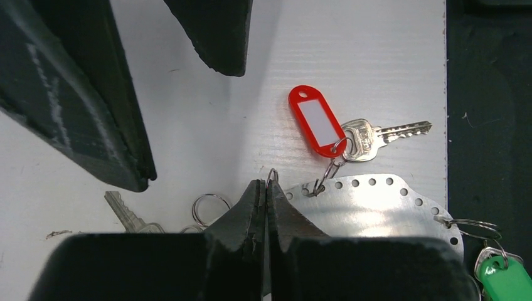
[request] If I add a logo on one half, which half keeps it off the green tag @ (x=507, y=282), left or right?
[reply] left
[request] To set a block down between the red tag @ (x=324, y=133) and the green tag @ (x=507, y=282) in the image, which side of the green tag @ (x=507, y=282) should it go on, left or right?
[reply] left
